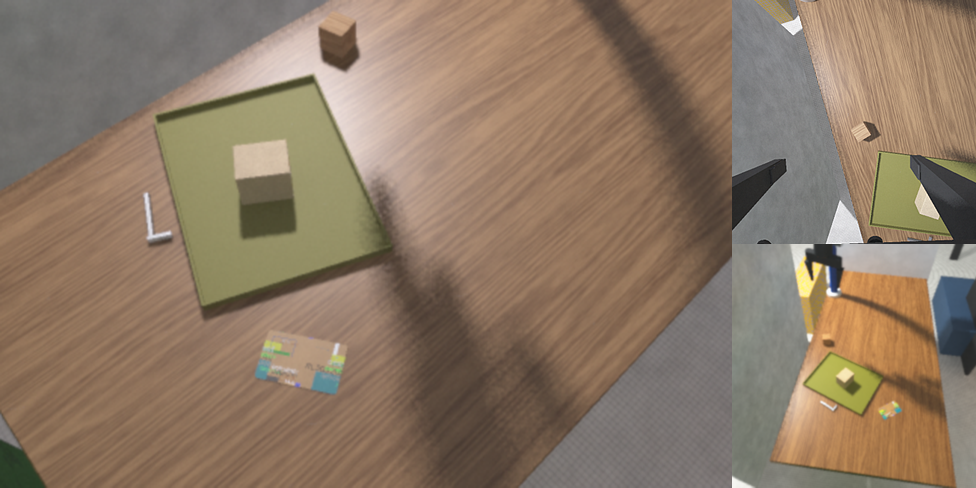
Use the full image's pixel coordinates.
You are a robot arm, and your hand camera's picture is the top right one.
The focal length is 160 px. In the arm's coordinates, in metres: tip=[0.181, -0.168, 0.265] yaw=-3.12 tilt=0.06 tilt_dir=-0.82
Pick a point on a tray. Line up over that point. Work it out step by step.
Tray: pixel (904, 191)
Spot straight below the gripper: (863, 124)
Gap right in the picture ~ 0.112 m
Gap up in the picture ~ -0.201 m
Picture right, in the arm's axes = (cos(yaw), sin(yaw)) = (cos(-3.12), sin(-3.12)) = (-1.000, -0.022)
Picture up, in the arm's axes = (-sin(yaw), cos(yaw)) = (0.022, -1.000)
Move = gap right * picture right + gap up * picture up = 0.112 * (-1.000, -0.022) + (-0.201) * (0.022, -1.000) = (-0.116, 0.199) m
Target = tip + move = (0.181, -0.168) + (-0.116, 0.199) = (0.065, 0.031) m
Length of the move = sqrt((-0.116)**2 + 0.199**2) = 0.230 m
Already lined up (within 0.02 m)? 0.230 >= 0.02, so no
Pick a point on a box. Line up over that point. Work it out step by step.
Box: pixel (925, 204)
Spot straight below the gripper: (863, 124)
Gap right in the picture ~ 0.156 m
Gap up in the picture ~ -0.207 m
Picture right, in the arm's axes = (cos(yaw), sin(yaw)) = (cos(-3.12), sin(-3.12)) = (-1.000, -0.022)
Picture up, in the arm's axes = (-sin(yaw), cos(yaw)) = (0.022, -1.000)
Move = gap right * picture right + gap up * picture up = 0.156 * (-1.000, -0.022) + (-0.207) * (0.022, -1.000) = (-0.161, 0.204) m
Target = tip + move = (0.181, -0.168) + (-0.161, 0.204) = (0.020, 0.036) m
Length of the move = sqrt((-0.161)**2 + 0.204**2) = 0.260 m
Already lined up (within 0.02 m)? 0.260 >= 0.02, so no
